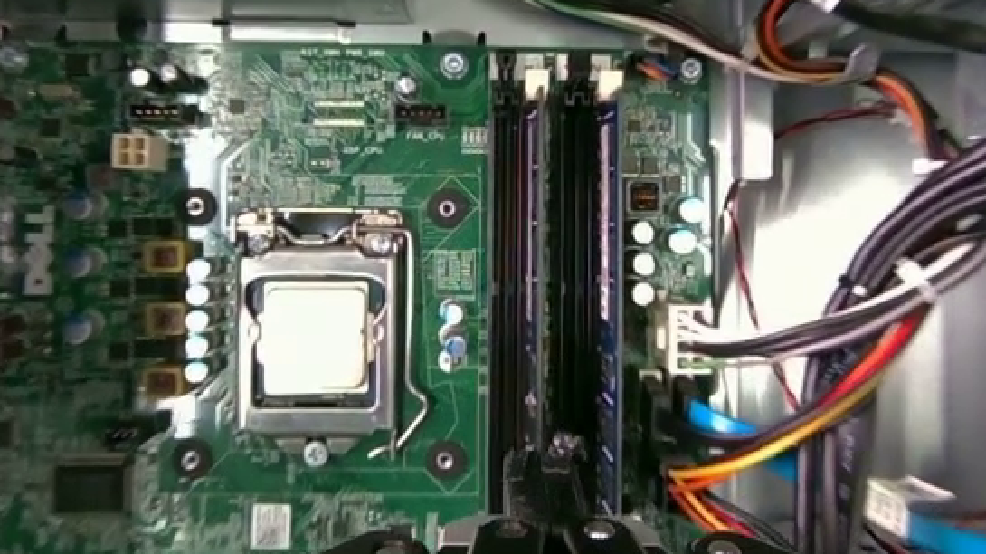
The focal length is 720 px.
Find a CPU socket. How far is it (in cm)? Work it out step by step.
Location: (324, 276)
Endpoints: (322, 210), (322, 437)
Apparent size = 437 − 210 = 227 px
Physical size ≈ 6.7 cm
Depth = focal length × physical size / apparent size = 720 × 6.7 / 227 = 21.3 cm
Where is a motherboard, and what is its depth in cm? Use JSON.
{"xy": [259, 294], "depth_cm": 21.1}
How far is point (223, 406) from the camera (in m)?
0.213
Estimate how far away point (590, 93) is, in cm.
21.0
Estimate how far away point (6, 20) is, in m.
0.220
